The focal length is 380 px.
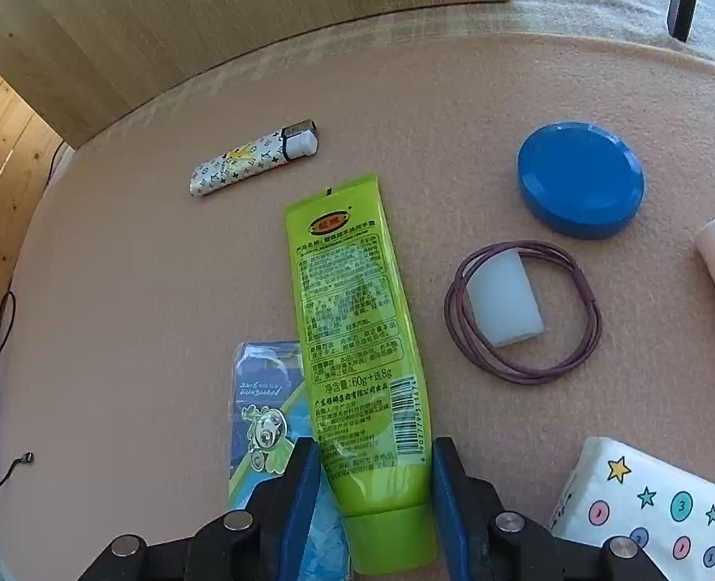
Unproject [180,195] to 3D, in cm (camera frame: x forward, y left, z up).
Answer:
(23.2, 11.6, 6.7)

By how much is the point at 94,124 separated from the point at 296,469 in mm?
498

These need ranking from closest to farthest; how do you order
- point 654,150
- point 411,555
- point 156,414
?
point 411,555 < point 654,150 < point 156,414

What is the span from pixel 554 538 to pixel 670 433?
68mm

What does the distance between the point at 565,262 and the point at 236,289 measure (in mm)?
144

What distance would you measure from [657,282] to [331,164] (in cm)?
15.2

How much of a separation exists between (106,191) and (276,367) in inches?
11.20

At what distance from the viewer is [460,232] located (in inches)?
5.66

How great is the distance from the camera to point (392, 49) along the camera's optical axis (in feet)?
0.669

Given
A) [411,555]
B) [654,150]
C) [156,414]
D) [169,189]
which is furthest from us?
[169,189]

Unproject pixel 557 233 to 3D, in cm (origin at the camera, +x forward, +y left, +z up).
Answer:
(12.8, -7.4, 2.3)

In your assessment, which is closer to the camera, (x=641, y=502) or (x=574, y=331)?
(x=641, y=502)

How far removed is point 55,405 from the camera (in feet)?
0.764

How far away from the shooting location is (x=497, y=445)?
0.368 ft

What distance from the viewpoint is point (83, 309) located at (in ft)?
0.812

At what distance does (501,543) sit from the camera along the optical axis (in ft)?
0.206

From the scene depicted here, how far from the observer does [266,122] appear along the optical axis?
221 mm

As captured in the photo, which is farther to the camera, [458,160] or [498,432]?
[458,160]

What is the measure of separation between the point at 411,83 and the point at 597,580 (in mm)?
219

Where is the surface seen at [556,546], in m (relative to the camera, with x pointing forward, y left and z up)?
(0.058, -0.041, -0.051)

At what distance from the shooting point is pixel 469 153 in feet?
0.509

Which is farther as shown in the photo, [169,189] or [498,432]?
[169,189]

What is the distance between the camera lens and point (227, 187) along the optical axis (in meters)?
0.211
